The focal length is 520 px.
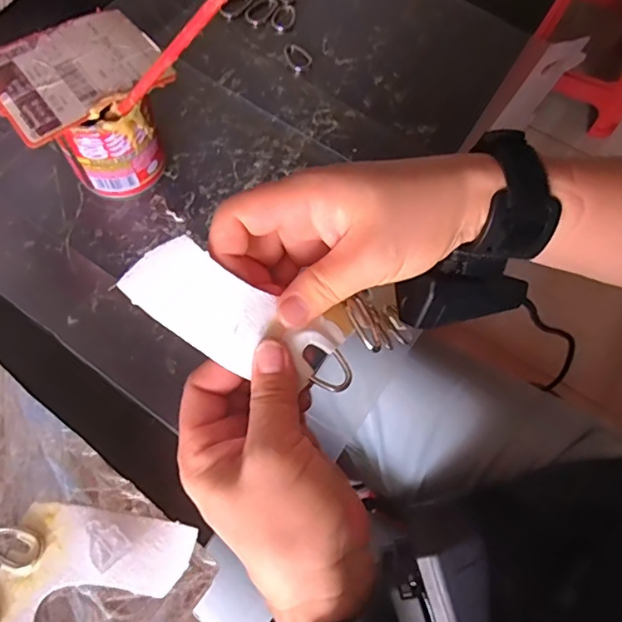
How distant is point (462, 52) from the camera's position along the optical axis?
431mm

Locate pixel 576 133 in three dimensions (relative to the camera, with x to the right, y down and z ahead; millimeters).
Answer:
(694, -464, 1358)

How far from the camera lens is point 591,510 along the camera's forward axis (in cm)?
35.1

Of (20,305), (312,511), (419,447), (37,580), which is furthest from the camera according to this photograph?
(419,447)

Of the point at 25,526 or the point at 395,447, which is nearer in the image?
the point at 25,526

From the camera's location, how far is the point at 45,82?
0.314 meters

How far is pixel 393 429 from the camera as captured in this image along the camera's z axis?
48.2cm

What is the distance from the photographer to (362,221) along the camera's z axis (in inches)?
8.74

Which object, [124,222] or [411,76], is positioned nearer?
[124,222]

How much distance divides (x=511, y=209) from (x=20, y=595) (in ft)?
1.029

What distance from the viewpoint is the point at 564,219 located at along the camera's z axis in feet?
0.795

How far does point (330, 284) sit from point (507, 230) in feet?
0.276

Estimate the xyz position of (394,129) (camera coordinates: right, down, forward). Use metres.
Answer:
(0.065, -0.141, 0.403)

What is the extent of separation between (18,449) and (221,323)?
16.9cm

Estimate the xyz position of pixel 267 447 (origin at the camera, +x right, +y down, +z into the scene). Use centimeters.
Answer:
(-1.7, 5.3, 20.1)

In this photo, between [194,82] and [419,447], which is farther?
[419,447]

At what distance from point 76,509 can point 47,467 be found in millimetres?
31

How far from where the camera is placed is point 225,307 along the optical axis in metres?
0.228

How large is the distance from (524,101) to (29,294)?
0.377 m

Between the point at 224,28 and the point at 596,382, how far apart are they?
1017mm

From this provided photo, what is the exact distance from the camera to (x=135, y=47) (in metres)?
0.329

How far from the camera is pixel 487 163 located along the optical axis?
230mm

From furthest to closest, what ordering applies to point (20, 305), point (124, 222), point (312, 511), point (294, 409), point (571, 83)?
point (571, 83) > point (124, 222) > point (20, 305) > point (294, 409) > point (312, 511)
